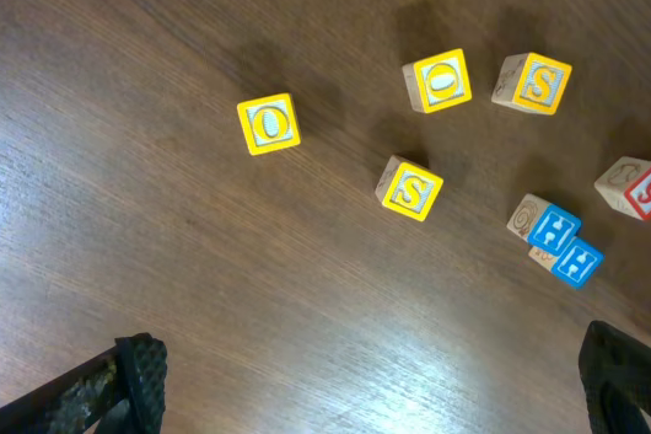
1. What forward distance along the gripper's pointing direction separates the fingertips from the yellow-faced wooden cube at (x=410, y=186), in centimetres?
16.1 cm
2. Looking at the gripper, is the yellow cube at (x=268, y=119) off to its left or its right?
left
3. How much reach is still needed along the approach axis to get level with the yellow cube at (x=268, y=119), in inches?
6.2 in
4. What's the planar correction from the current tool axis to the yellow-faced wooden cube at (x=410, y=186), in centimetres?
3.2 cm right, 2.2 cm down
